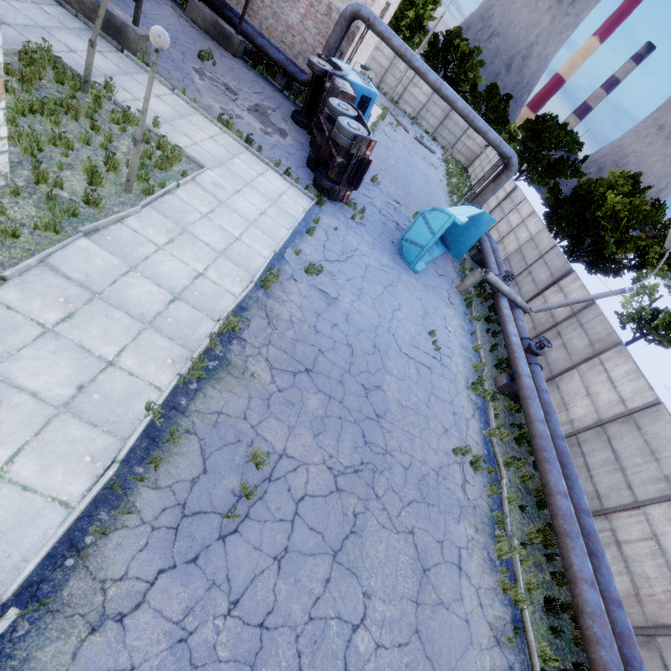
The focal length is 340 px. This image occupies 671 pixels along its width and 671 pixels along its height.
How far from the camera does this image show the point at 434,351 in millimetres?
12031

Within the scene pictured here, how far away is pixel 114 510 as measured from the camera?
15.0 feet

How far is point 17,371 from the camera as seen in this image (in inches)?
190

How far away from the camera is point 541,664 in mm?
7098

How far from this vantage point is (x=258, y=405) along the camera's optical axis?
266 inches

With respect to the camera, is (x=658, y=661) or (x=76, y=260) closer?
(x=76, y=260)

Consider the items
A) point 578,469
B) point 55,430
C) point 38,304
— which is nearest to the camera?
point 55,430

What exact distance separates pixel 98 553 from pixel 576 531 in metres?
10.1

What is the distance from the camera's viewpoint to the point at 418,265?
1527 cm

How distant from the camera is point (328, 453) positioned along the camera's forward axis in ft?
23.2

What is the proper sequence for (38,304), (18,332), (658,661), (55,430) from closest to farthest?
(55,430), (18,332), (38,304), (658,661)

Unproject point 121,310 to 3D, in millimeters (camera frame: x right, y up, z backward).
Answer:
(-3992, 459, -6246)

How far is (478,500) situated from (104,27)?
18801 millimetres

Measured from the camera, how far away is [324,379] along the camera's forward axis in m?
8.20

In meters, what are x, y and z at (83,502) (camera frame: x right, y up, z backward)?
(-3.26, -2.16, -4.34)

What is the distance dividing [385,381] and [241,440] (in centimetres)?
467

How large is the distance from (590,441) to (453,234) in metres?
11.9

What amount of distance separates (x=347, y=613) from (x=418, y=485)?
3.20 metres

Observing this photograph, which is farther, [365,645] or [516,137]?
[516,137]

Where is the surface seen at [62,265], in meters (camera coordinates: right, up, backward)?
(-4.90, 1.25, -6.02)

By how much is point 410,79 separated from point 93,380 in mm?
46934

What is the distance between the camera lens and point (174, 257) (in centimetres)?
770

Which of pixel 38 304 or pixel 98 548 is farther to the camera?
pixel 38 304
